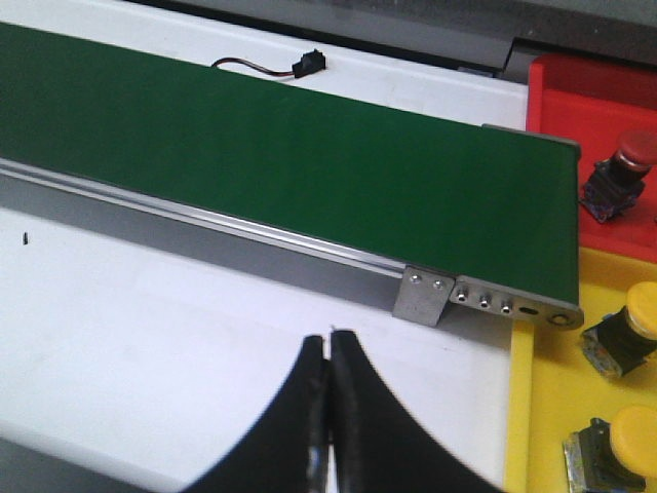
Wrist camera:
**Does the camera see pixel (266, 413) at a greater distance than pixel (542, 200)? Answer yes or no.**
no

**Find the distance between pixel (383, 453) and the camera. Report lengths in mm.**
68mm

**How much distance separates the camera from pixel (221, 93)? Report lengths in mm.**
424mm

**distance camera pixel (555, 327)
Report lengths in mm.**
330mm

**Please compute the straight-line distance between pixel (555, 327) and pixel (383, 453). Report lengths in mm.**
300mm

**Is pixel (145, 97) further back in the scene than pixel (132, 194)? Answer yes or no.**
yes

**how far pixel (221, 93) from pixel (145, 97)
Report lengths in mm.**
62mm

